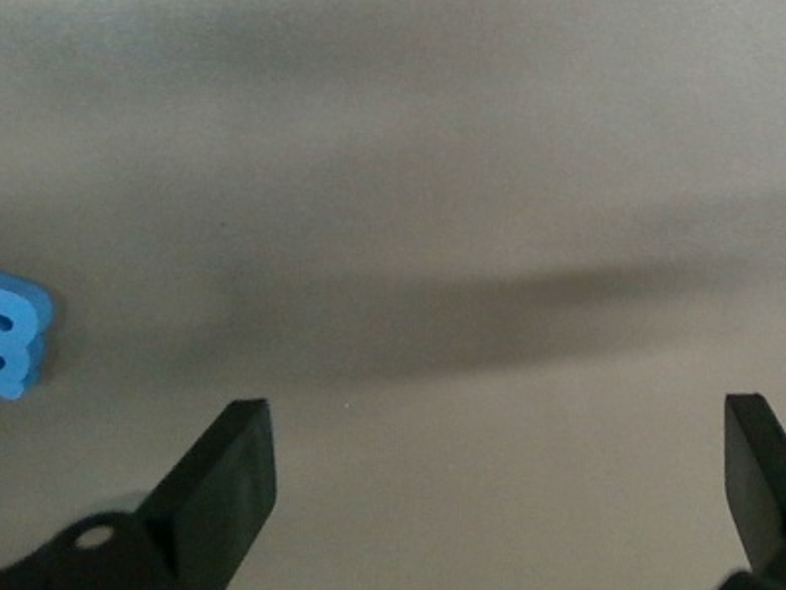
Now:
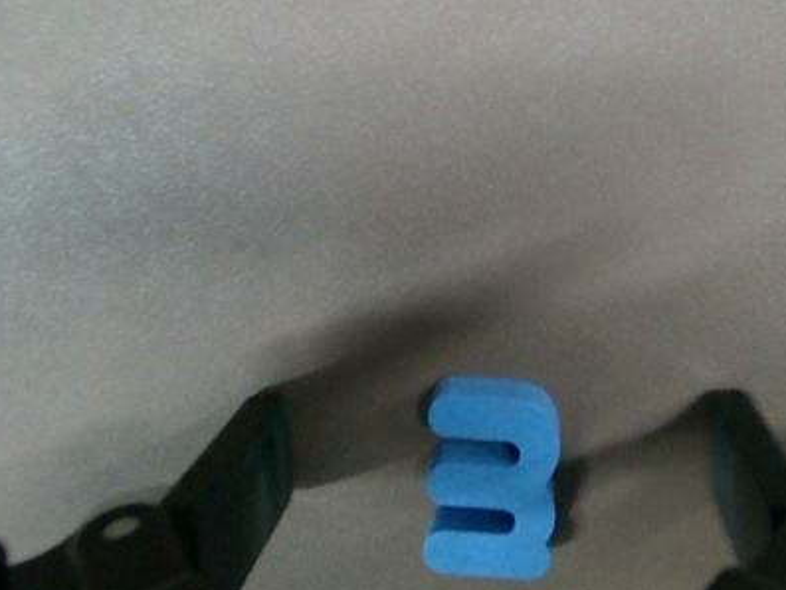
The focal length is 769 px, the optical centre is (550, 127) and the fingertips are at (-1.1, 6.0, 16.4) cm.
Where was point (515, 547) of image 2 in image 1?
[3, 378]
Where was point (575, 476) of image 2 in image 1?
[56, 346]
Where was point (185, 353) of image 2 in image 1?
out of view
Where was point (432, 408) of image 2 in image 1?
out of view
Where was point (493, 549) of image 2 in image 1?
out of view
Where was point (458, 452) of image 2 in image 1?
out of view
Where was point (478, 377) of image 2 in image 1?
[1, 273]
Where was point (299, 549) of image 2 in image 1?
out of view
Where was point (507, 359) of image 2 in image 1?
[22, 267]
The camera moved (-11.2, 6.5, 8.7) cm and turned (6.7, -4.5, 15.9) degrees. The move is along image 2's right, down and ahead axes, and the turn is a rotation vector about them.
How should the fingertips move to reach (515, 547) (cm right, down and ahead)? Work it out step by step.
In image 1: (3, 378)
Lens distortion: small
With the camera's turn undone = (3, 378) rotated by (-6.7, 4.5, -15.9) degrees = (162, 602)
Shift in x = 162 - 515 = -353 px
Pixels from centre = 162 - 550 = -388 px
Depth = (focal length × move right - pixels from centre × move ahead) / shift = (769 × (-11.2) - (-388) × 8.7) / (-353) = (-8612.8 - (-3375.6)) / (-353) = -5237.2 / (-353) = 14.8 cm
Right of the camera = (x - centre x) × depth / focal length = (515 - 550) × 14.8 / 769 = -0.7 cm
Down from the camera = (y - centre y) × depth / focal length = (547 - 127) × 14.8 / 769 = 8.1 cm
From the fingertips = (right, down, depth) - fingertips = (-0.7, 8.1, 14.8) - (-1.1, 6.0, 16.4) = (0.4, 2.1, -1.6) cm
Between the fingers? no
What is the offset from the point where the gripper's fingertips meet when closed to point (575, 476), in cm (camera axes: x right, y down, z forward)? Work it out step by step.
In image 1: (56, 346)
Lens distortion: small
With the camera's turn undone = (56, 346) rotated by (-6.7, 4.5, -15.9) degrees = (205, 556)
Shift in x = 205 - 575 = -370 px
Pixels from centre = 205 - 550 = -345 px
Depth = (focal length × move right - pixels from centre × move ahead) / shift = (769 × (-11.2) - (-345) × 8.7) / (-370) = (-8612.8 - (-3001.5)) / (-370) = -5611.3 / (-370) = 15.2 cm
Right of the camera = (x - centre x) × depth / focal length = (575 - 550) × 15.2 / 769 = 0.5 cm
Down from the camera = (y - centre y) × depth / focal length = (476 - 127) × 15.2 / 769 = 6.9 cm
From the fingertips = (right, down, depth) - fingertips = (0.5, 6.9, 15.2) - (-1.1, 6.0, 16.4) = (1.6, 0.9, -1.2) cm
Between the fingers? yes
